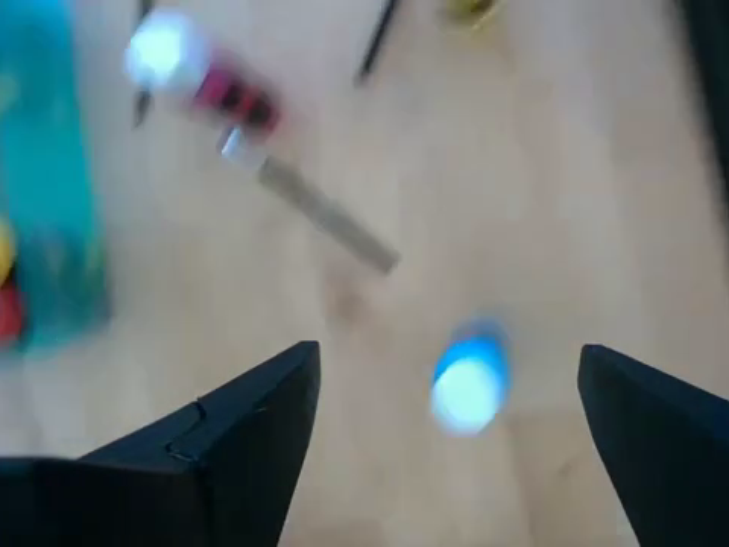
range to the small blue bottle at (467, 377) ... 0.198 metres
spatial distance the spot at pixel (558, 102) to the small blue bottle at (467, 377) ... 0.174 metres
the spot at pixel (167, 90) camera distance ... 0.235 metres
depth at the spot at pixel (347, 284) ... 0.310 metres
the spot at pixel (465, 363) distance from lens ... 0.205 metres
